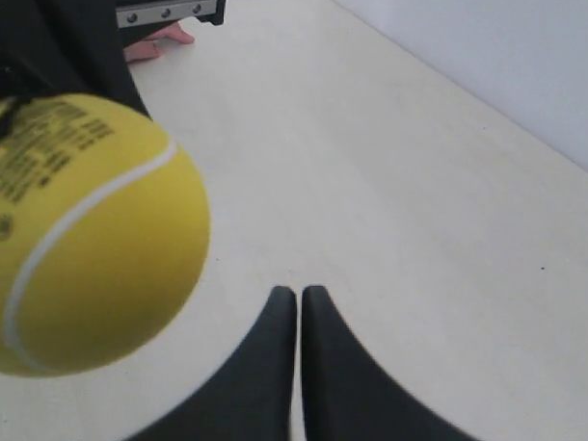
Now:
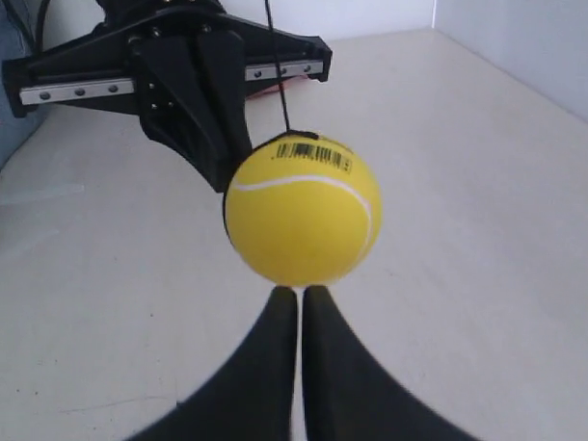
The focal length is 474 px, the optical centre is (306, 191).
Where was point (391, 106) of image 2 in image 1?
[282, 79]
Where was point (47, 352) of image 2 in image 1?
out of view
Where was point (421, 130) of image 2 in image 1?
[316, 107]
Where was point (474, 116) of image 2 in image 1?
[368, 91]
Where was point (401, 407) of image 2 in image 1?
on the gripper
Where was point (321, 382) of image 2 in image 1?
on the gripper
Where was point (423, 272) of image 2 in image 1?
[332, 275]
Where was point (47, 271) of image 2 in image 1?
out of view
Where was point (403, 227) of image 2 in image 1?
[306, 223]
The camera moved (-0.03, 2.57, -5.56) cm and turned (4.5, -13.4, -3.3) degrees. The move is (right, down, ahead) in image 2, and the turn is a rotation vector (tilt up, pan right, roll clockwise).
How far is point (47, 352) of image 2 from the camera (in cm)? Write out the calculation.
Same point in image 1: out of view, so can't triangulate
Depth by eye ≈ 32.7 cm
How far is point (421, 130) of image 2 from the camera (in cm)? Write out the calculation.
Same point in image 1: (316, 107)
Lens distortion: small
With the camera's turn undone = (316, 107) rotated by (-4.5, 13.4, 3.3) degrees = (433, 147)
Shift in y = 147 − 130 = 17 px
Pixels from centre = 147 − 191 = -44 px
Depth = (focal length × move down − pixels from centre × move ahead) / shift = (474 × 2.57 − (-44) × (-5.56)) / 17 = (1218.18 − 244.64) / 17 = 973.54 / 17 = 57.3 cm
